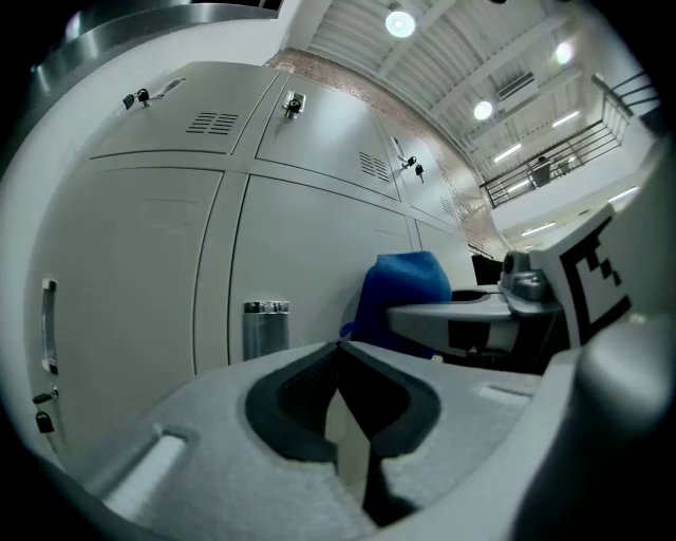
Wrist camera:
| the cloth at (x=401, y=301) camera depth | 0.133 meters |
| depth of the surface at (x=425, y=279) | 0.132 meters |
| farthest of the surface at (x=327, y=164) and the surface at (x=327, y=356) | the surface at (x=327, y=164) |
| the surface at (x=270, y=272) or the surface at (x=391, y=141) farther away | the surface at (x=391, y=141) |
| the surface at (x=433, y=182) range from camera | 0.411 meters |
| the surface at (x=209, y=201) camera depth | 0.136 meters |
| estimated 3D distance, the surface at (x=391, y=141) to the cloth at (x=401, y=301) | 0.455 meters |
